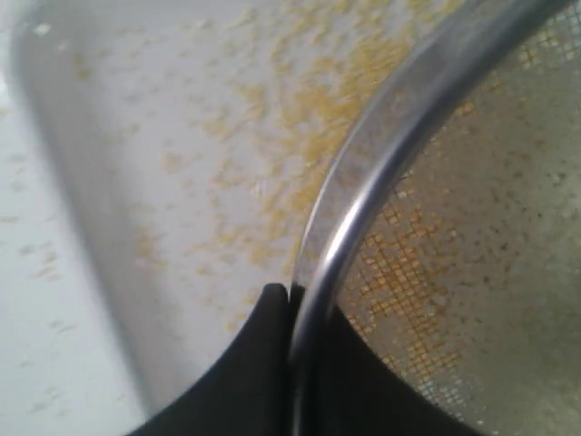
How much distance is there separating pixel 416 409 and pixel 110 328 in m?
0.128

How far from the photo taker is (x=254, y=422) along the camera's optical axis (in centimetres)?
6.1

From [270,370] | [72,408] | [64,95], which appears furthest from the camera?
[72,408]

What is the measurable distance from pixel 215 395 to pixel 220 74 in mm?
106

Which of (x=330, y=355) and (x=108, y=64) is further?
(x=108, y=64)

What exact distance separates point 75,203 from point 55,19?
5.6cm

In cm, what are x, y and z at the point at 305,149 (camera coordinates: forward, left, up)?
(15.8, -0.6, 1.7)

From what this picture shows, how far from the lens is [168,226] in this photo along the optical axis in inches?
6.07

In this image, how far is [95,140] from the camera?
0.470 feet

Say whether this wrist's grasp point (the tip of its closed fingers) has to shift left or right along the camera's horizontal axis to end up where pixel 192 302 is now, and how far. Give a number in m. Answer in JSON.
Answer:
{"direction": "left", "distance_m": 0.037}

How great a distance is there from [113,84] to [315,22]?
68 millimetres

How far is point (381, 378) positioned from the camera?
0.244 feet

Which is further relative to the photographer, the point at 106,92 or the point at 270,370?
the point at 106,92

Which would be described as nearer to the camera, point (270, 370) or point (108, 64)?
point (270, 370)

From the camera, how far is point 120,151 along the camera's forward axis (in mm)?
145

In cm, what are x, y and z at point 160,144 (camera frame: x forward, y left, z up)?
(14.8, 4.3, 1.7)

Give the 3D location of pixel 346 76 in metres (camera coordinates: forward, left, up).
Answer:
(0.156, -0.020, 0.042)

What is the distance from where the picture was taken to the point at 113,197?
0.148m

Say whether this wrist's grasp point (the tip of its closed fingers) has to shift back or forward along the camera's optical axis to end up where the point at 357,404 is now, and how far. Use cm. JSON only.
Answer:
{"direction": "back", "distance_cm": 5.3}

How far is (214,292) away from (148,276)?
24 millimetres

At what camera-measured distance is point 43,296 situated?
6.05 inches

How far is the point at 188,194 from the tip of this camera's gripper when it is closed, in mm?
59

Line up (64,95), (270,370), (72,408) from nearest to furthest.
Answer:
(270,370), (64,95), (72,408)

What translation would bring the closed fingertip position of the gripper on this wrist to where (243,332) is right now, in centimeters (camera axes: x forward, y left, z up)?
(-2.9, 1.1, 0.5)

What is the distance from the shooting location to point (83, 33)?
0.136 meters

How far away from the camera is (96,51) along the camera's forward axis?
137mm

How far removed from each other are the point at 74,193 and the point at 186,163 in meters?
0.036
